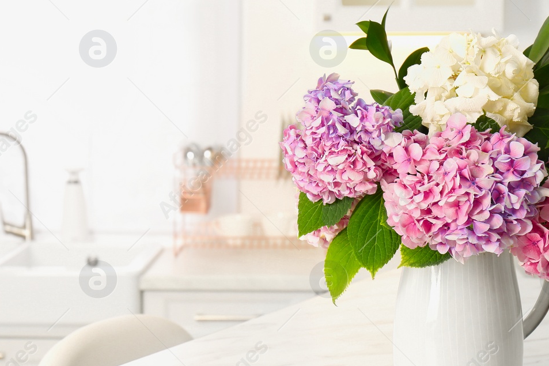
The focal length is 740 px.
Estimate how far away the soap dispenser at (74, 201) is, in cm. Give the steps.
Edges: (67, 169), (78, 242)
Real size ≈ 24.8 cm
Apparent size = √((78 − 67)² + (242 − 169)²) = 74 px
Depth = focal length × real size / apparent size = 740 × 24.8 / 74 = 248.0 cm
